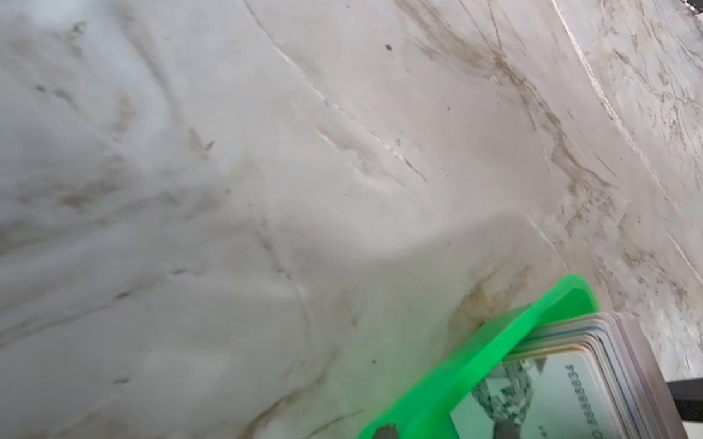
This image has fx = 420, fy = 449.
Determine whether pixel 180,129 is positioned at a distance of less than 68 mm from the camera.
Answer:
Nope.
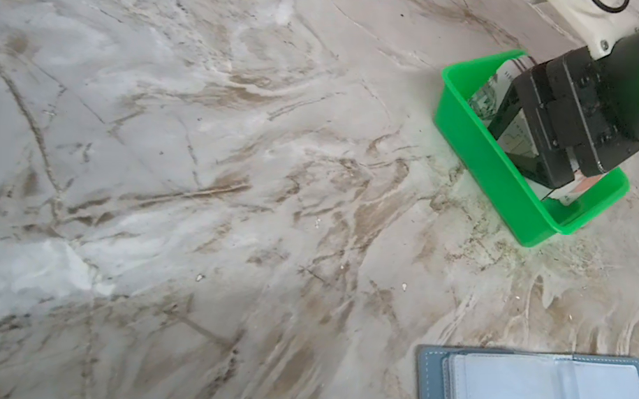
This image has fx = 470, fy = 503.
Determine whether pixel 26,397 is positioned at a distance of less than 360 mm from the camera.
Answer:
Yep.
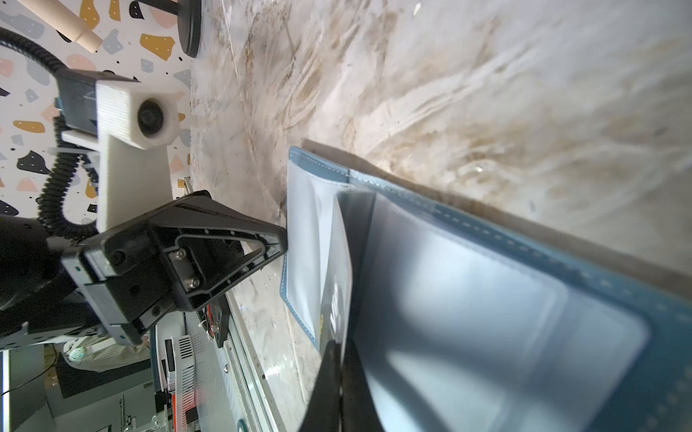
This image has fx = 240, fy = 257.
Determine whether pixel 268,168 is positioned at a distance of less than 440 mm from the camera.
Answer:
Yep.
